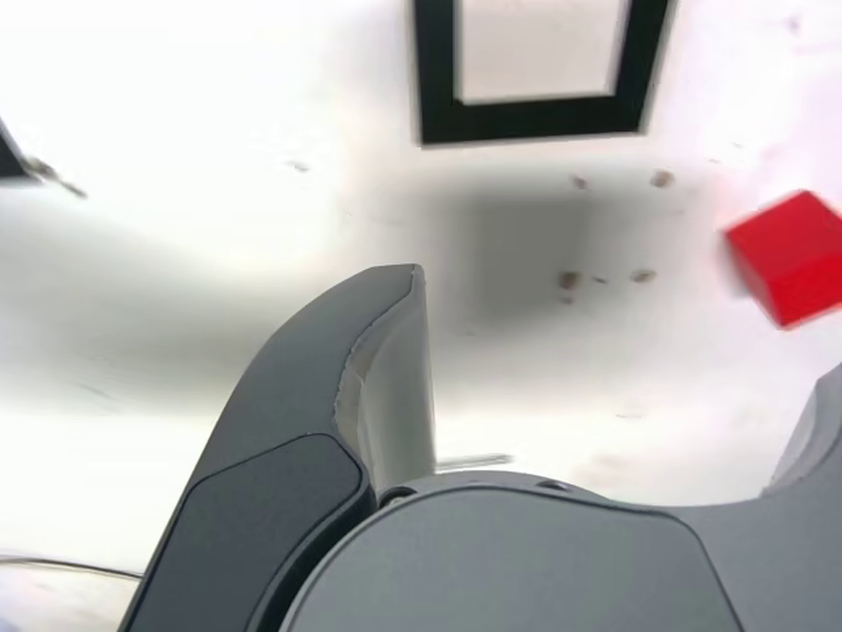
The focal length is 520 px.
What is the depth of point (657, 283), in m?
0.274
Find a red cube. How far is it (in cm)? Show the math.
Location: (787, 249)
Endpoints: (770, 208), (824, 309)
Size in pixels = √((824 - 770)² + (309 - 208)²) = 115 px
True size ≈ 5.2 cm
Distance = focal length · true size / size in pixels = 520 · 5.2 / 115 = 23.5 cm
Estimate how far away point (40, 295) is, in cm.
26.7
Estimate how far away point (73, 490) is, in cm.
38.9
